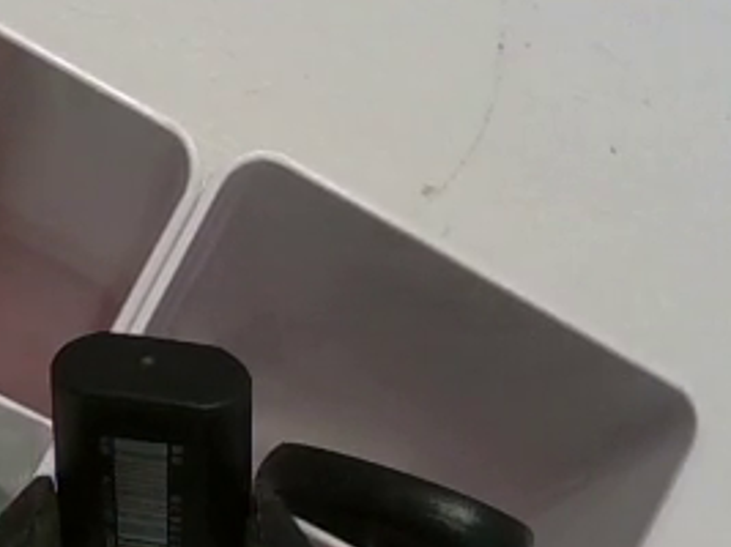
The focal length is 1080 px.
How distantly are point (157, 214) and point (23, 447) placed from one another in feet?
0.153

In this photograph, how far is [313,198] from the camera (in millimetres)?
184

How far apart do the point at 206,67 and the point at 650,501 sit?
22.4cm

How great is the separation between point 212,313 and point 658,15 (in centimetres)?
31.8

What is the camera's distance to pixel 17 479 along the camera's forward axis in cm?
18.4

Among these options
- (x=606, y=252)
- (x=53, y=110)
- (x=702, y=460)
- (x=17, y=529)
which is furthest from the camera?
(x=606, y=252)

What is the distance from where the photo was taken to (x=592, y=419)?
204mm

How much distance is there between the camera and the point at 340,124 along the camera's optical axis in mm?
372

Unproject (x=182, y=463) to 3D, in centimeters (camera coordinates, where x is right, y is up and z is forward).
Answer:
(-2.3, -2.4, 13.3)

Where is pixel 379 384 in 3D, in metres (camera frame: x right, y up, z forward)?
(0.002, -0.023, 0.218)

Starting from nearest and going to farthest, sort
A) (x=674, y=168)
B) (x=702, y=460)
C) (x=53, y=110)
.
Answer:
(x=53, y=110), (x=702, y=460), (x=674, y=168)

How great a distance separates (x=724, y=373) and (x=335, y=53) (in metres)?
0.174

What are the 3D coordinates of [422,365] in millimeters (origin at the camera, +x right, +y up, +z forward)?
(10, -18, 209)

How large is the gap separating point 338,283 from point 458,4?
0.250 m

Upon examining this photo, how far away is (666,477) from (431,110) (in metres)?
0.220

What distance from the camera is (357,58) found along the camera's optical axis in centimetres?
38.9

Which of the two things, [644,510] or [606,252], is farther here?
[606,252]

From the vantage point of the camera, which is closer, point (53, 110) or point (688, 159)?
point (53, 110)

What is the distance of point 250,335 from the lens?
21.1 centimetres

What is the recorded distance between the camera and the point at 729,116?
0.457m

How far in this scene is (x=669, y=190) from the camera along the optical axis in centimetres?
42.3

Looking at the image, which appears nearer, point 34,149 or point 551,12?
point 34,149

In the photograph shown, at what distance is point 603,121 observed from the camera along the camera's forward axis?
426 millimetres
